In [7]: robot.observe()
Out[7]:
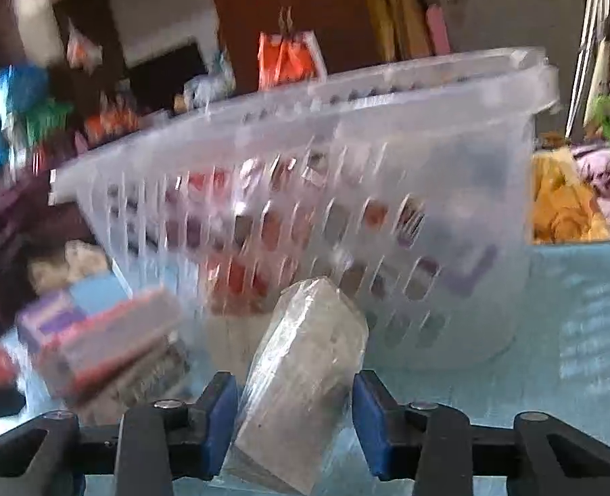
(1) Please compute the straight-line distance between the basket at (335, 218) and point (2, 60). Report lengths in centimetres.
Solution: 388
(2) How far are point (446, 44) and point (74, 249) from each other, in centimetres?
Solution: 211
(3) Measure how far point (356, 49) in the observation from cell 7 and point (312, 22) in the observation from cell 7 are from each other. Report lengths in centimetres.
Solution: 25
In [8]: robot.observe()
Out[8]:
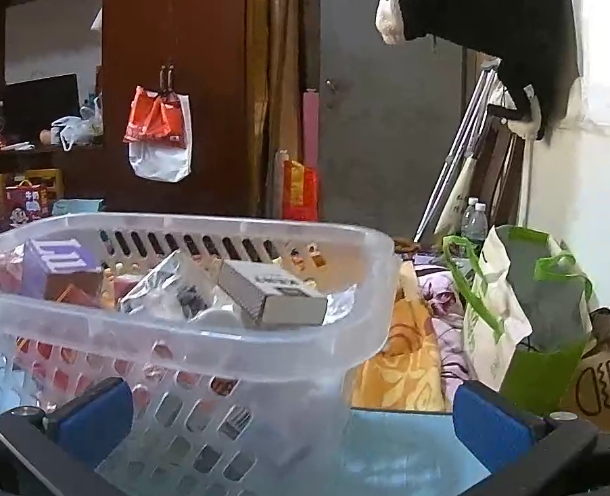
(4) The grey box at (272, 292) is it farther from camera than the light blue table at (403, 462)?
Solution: Nope
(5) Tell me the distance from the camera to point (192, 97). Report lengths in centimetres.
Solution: 234
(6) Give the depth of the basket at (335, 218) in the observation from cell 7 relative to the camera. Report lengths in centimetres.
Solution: 21
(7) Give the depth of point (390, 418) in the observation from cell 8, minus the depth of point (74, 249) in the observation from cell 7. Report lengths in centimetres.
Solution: -73
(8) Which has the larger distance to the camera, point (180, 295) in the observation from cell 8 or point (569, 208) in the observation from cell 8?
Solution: point (569, 208) in the observation from cell 8
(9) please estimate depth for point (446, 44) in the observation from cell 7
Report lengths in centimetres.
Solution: 240
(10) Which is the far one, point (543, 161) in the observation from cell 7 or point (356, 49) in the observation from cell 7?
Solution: point (356, 49) in the observation from cell 7
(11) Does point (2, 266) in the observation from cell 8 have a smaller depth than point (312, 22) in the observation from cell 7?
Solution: Yep
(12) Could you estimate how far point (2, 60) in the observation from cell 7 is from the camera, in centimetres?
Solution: 306
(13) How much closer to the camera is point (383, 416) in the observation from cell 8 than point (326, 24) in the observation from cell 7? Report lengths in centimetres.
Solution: 193
